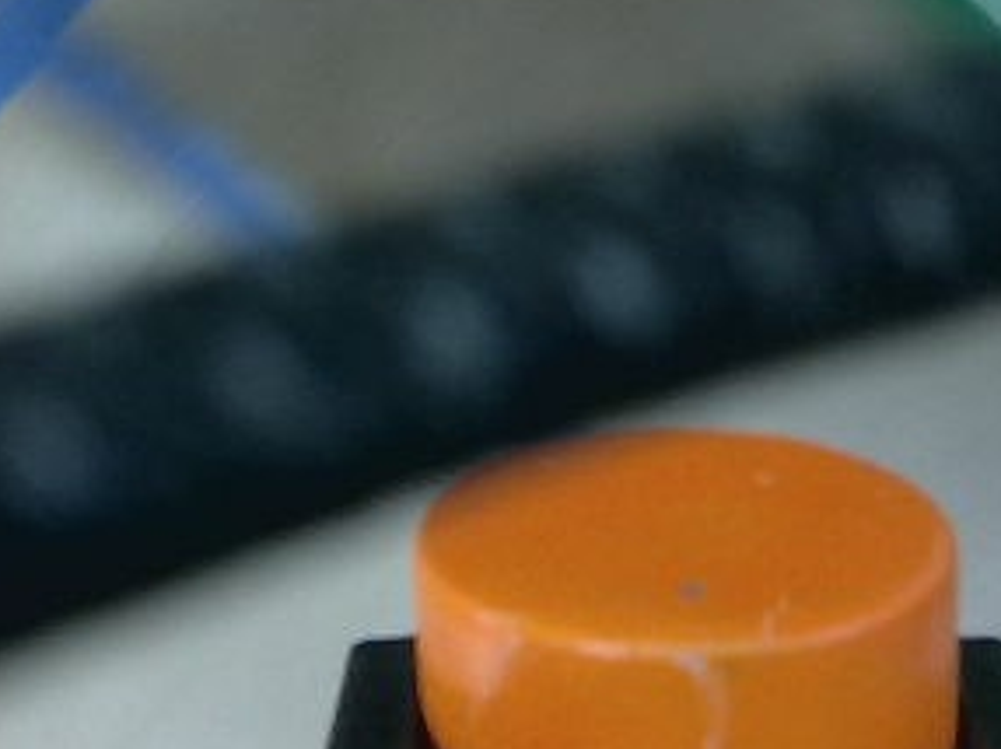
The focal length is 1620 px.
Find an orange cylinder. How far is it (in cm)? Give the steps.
Pixel: (691, 631)
Edge pixels: (425, 707), (953, 707)
Span in the image = 953 - 425 = 528 px
Actual span ≈ 4.3 cm
Depth = focal length * actual span / span in the image = 1620 * 4.3 / 528 = 13.2 cm
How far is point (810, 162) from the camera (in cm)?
17.3
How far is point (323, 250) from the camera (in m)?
0.17
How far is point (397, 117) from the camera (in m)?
0.27
